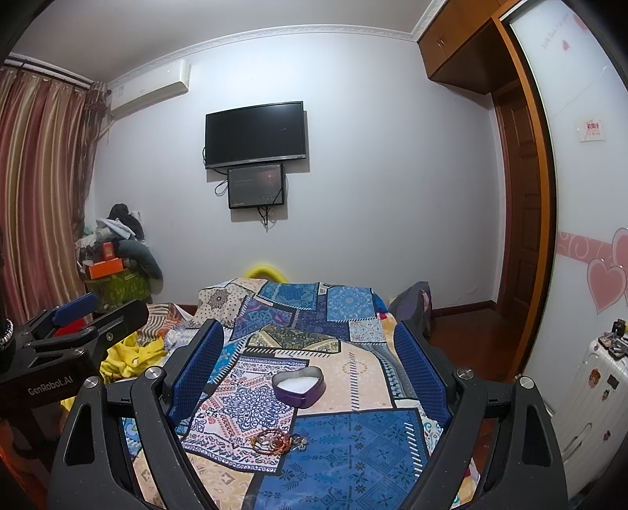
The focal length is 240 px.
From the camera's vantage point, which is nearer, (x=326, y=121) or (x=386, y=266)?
(x=326, y=121)

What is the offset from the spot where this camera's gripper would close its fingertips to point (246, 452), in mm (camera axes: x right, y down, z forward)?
(-88, 248, 136)

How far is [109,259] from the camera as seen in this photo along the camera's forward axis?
51.50 inches

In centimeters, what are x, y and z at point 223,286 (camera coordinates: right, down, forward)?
(-34.1, 11.3, 96.4)

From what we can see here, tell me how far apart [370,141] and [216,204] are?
122.2cm

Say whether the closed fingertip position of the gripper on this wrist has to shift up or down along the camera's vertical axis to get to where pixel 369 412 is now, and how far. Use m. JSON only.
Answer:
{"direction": "down", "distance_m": 0.214}

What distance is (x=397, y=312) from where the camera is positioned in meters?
1.595

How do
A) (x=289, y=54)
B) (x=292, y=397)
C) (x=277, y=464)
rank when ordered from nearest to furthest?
(x=277, y=464) < (x=292, y=397) < (x=289, y=54)

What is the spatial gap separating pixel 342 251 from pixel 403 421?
148.2 centimetres

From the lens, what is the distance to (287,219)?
1.698 m

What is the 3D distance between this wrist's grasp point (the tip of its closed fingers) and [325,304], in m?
0.893

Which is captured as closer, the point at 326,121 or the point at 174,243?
the point at 326,121

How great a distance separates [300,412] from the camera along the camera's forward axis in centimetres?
36.2

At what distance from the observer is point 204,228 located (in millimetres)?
1718

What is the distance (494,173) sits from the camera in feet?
5.152

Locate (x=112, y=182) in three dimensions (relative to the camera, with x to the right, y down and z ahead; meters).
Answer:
(-1.778, -0.715, 1.629)

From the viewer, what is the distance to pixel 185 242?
68.51 inches

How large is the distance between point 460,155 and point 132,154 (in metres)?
2.792

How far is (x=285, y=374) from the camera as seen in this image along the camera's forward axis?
45.2 centimetres

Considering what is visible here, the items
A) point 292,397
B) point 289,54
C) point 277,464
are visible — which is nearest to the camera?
point 277,464

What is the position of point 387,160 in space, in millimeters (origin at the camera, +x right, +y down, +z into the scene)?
(596, -720, 1591)

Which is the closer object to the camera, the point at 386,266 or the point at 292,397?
the point at 292,397

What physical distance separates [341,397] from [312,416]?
0.223 feet

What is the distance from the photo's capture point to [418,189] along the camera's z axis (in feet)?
5.345

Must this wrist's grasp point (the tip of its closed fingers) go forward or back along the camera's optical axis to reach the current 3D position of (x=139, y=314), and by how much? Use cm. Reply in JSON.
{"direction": "forward", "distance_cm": 2.6}

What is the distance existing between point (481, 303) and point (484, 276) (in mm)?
261

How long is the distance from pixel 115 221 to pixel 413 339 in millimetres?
2125
